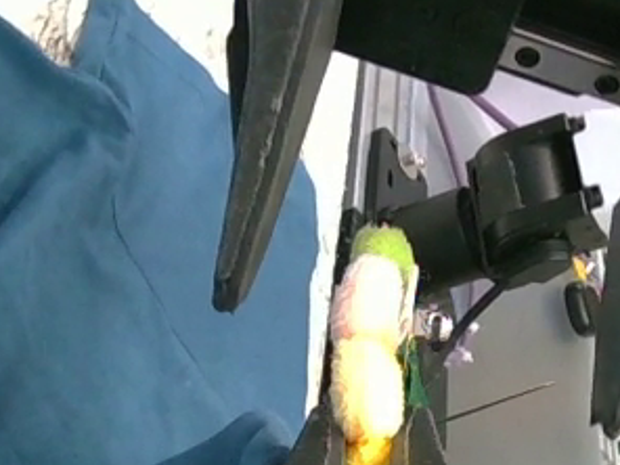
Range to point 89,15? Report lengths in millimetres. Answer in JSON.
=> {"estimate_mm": 377}
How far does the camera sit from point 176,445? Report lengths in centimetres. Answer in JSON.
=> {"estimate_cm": 33.2}
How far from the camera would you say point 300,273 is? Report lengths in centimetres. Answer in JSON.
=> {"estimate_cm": 44.7}
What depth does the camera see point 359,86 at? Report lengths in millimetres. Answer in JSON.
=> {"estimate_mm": 613}
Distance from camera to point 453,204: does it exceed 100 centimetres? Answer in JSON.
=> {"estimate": false}
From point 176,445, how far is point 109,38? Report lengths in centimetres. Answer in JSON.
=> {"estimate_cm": 17.7}
